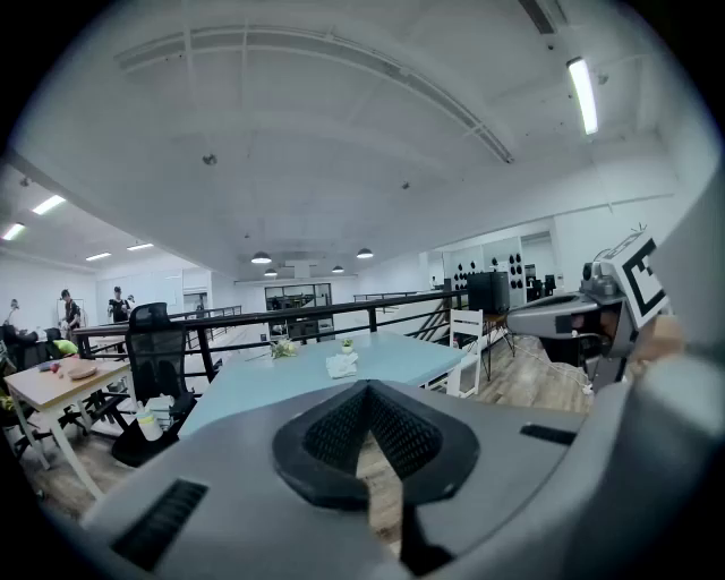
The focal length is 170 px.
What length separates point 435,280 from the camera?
5707 millimetres

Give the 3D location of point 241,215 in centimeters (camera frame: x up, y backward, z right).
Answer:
(195.8, -358.1, -314.4)

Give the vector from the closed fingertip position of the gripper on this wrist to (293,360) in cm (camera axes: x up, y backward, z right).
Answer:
(-32.2, -75.2, -40.0)

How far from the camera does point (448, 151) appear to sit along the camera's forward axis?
2.487 meters

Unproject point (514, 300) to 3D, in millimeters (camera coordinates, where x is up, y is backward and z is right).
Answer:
(-235, -3999, 4291)

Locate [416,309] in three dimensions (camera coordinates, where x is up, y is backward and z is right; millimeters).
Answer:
(-391, -3756, 1145)

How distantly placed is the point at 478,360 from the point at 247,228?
5.832 m

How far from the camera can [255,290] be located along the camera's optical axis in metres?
6.256

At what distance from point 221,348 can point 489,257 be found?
245.25 inches

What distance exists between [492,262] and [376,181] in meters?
4.088

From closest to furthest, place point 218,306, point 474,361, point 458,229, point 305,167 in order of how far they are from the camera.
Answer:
point 474,361, point 305,167, point 458,229, point 218,306

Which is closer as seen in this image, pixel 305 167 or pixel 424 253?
pixel 305 167

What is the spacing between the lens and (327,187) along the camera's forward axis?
3398 millimetres

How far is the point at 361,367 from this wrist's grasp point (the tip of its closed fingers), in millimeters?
702

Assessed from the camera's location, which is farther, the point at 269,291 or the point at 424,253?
the point at 269,291

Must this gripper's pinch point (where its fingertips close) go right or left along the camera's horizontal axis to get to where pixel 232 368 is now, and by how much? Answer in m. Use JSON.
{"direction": "left", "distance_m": 0.707}

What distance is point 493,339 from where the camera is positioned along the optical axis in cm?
255.7

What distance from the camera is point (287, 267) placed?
6.634 metres

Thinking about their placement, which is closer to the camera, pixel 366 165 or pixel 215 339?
pixel 366 165

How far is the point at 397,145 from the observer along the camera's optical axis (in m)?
2.423

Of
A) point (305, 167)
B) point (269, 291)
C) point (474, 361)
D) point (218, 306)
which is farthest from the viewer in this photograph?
point (269, 291)

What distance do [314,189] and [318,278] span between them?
424.8 cm

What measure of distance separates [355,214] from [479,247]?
404.9 cm

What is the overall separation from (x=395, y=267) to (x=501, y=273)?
4125mm

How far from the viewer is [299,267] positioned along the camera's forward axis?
6632mm

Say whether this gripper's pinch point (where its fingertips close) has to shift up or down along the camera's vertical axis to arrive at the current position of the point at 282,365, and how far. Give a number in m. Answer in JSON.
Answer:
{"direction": "down", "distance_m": 0.326}

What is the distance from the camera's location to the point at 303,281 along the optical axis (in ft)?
22.962
